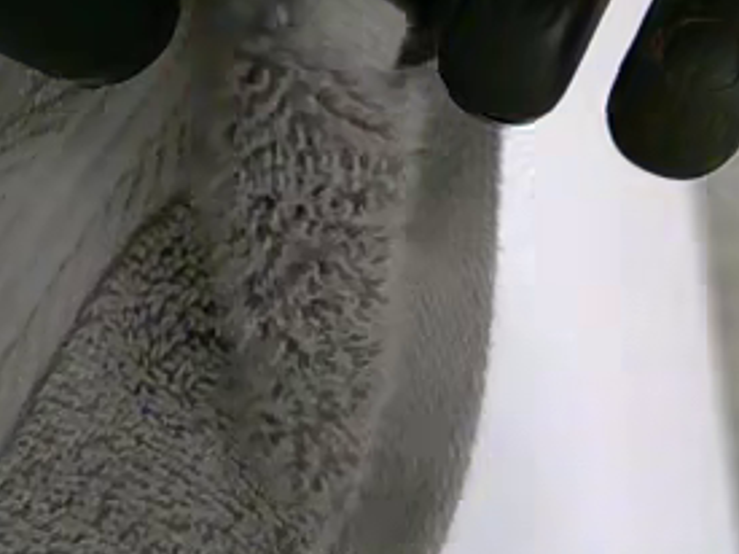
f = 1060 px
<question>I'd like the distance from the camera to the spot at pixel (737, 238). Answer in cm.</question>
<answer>56.9 cm</answer>
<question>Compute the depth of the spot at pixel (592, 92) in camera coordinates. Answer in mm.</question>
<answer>470 mm</answer>
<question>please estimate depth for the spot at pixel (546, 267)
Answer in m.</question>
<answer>0.414 m</answer>
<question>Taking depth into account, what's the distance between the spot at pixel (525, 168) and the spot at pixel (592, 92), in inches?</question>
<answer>3.3 in</answer>
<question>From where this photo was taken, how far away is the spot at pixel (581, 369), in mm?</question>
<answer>431 mm</answer>
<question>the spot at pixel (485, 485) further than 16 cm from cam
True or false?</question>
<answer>true</answer>
